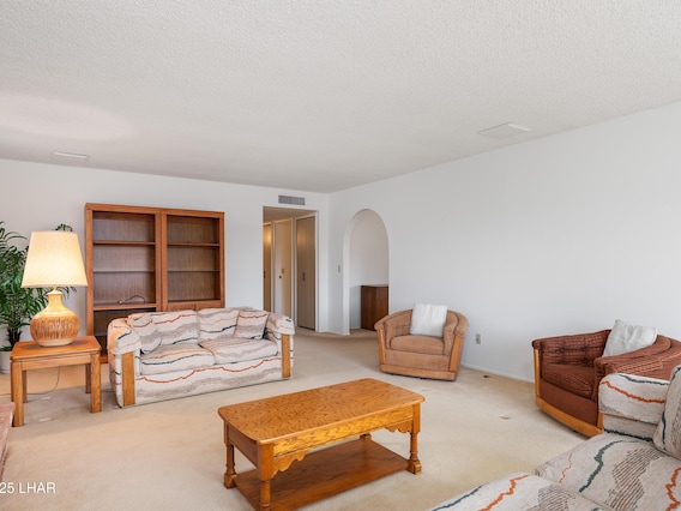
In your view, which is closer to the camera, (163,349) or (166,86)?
(166,86)

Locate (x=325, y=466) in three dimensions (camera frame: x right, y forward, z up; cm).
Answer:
(-9, 266, -125)

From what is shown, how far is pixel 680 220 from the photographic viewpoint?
343 cm

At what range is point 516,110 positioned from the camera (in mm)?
3584

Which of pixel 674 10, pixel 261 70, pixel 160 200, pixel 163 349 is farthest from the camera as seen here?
pixel 160 200

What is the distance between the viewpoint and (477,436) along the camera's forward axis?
3.16 meters

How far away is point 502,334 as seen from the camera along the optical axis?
15.7ft

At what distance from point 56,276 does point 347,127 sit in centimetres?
270

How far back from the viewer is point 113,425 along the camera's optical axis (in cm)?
350

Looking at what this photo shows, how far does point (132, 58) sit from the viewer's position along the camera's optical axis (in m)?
2.67

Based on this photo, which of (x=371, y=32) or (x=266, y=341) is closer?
(x=371, y=32)

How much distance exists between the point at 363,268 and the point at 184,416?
15.7 feet

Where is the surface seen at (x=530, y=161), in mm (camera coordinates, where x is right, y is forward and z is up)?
(1942, 4505, 961)

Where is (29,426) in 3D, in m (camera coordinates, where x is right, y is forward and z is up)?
(-2.36, 3.47, -1.30)

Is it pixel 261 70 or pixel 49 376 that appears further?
pixel 49 376

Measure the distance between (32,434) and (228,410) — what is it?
1809 millimetres

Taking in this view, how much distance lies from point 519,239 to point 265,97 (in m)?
2.93

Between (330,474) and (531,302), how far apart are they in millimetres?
2906

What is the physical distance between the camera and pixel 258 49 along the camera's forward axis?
8.37 feet

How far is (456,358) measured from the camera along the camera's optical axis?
4.55m

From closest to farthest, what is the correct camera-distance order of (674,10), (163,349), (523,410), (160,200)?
1. (674,10)
2. (523,410)
3. (163,349)
4. (160,200)

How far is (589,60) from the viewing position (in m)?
2.68

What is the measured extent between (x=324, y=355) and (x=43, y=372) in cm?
323
